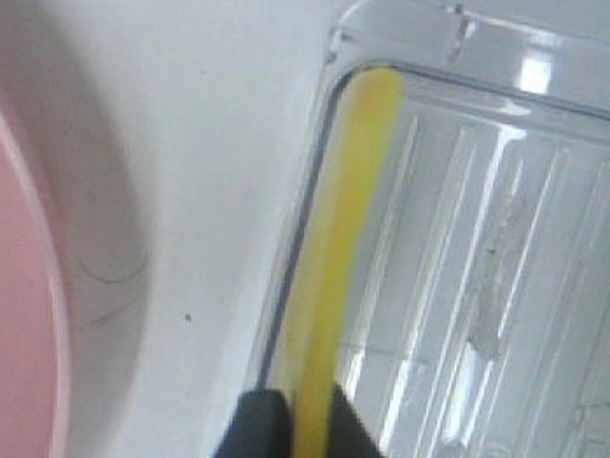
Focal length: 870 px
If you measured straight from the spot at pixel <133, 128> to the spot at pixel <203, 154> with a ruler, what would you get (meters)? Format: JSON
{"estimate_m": 0.016}
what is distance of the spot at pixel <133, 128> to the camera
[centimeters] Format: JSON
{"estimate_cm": 19.0}
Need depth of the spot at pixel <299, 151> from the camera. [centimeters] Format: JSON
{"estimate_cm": 19.5}
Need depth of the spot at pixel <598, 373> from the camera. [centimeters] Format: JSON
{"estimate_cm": 21.4}
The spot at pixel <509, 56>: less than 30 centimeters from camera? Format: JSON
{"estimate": true}
